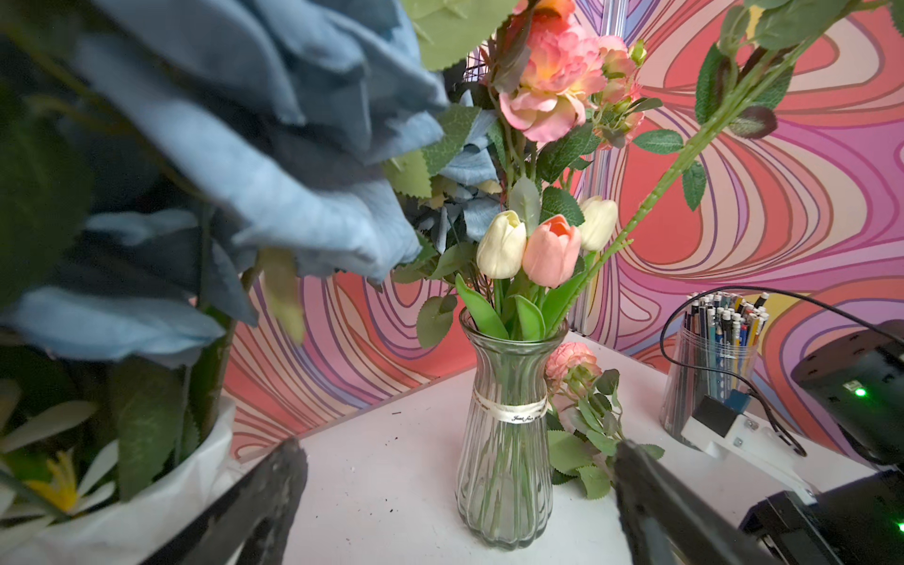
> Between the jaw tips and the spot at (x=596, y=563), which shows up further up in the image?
In the image, the jaw tips appear further up.
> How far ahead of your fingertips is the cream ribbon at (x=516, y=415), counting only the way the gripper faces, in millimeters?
135 mm more.
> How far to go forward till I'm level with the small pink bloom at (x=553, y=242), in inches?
Close to 4.5 in.
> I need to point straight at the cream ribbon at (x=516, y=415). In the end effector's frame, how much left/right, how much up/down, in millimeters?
Move the gripper 55 mm to the right and 138 mm down.
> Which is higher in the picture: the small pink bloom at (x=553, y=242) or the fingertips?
In the picture, the small pink bloom at (x=553, y=242) appears higher than the fingertips.
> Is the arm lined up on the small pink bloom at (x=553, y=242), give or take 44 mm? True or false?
False
